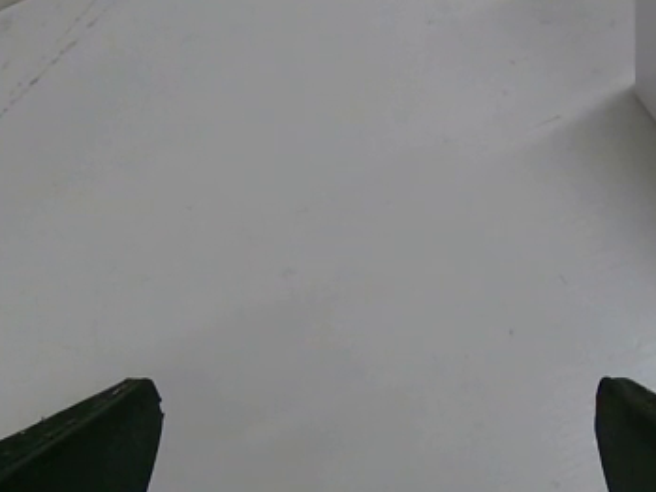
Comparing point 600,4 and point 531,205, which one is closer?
point 531,205

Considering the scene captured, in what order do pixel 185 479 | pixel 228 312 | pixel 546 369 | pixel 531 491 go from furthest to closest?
1. pixel 228 312
2. pixel 185 479
3. pixel 546 369
4. pixel 531 491

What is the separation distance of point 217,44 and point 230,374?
8.51 inches

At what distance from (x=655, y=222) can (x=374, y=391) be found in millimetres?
147

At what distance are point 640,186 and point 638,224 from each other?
20mm

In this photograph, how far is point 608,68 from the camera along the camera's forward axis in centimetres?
36.7

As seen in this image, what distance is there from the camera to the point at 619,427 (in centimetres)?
12.7

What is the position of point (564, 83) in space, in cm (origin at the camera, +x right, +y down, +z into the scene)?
(12.0, -8.2, 37.1)

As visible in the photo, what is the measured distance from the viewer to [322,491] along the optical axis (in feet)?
1.022

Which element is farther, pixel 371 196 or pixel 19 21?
pixel 19 21

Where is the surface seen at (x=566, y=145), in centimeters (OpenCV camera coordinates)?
(11.6, -4.9, 35.4)

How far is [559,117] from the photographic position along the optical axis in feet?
1.191

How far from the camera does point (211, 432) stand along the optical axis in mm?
342

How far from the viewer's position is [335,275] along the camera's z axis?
1.187ft

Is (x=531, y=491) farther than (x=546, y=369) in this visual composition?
No

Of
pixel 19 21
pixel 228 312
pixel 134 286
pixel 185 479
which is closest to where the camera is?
pixel 185 479

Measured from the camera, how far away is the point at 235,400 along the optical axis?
0.346 meters

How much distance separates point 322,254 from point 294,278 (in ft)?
0.061

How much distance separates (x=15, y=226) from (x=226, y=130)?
0.448 ft

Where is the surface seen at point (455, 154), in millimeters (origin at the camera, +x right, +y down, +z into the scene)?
(65, -46, 372)

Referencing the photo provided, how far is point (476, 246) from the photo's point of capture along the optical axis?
344 mm

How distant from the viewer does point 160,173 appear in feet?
1.414

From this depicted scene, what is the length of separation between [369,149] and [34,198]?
20.5 cm
